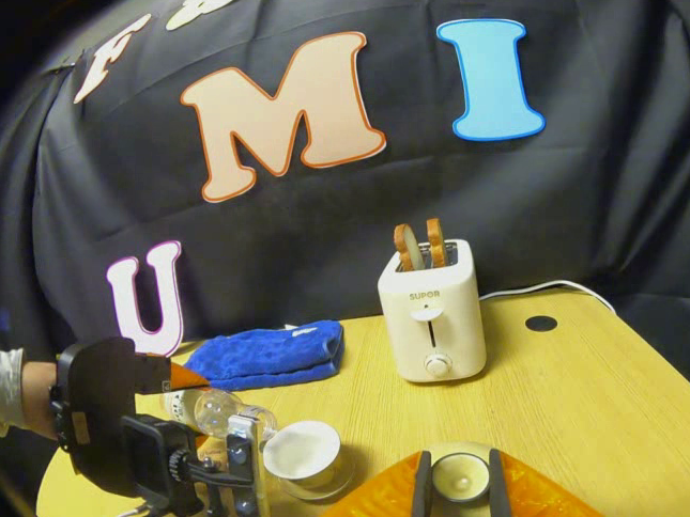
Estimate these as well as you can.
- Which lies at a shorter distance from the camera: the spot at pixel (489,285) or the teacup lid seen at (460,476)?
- The teacup lid seen at (460,476)
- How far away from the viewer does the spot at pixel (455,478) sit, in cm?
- 10.7 cm
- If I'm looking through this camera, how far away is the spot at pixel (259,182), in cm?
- 67.8 cm
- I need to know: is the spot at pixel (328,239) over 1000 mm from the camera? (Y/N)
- N
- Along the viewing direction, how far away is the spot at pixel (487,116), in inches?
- 21.1 in
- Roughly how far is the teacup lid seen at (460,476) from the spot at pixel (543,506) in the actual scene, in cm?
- 4.5 cm
